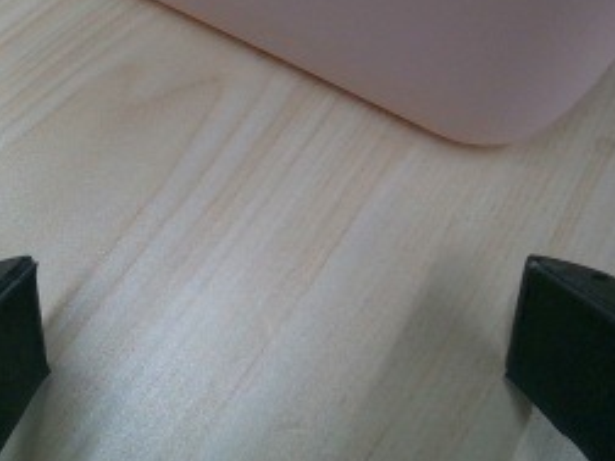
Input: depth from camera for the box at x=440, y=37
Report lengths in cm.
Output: 13.4 cm from the camera.
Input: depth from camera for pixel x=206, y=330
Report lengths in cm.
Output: 12.6 cm from the camera.
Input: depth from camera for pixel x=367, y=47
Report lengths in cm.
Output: 14.7 cm from the camera.
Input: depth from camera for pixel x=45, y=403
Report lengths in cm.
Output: 11.1 cm from the camera.
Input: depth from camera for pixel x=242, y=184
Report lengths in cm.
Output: 14.7 cm from the camera.
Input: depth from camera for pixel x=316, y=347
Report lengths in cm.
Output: 12.8 cm from the camera.
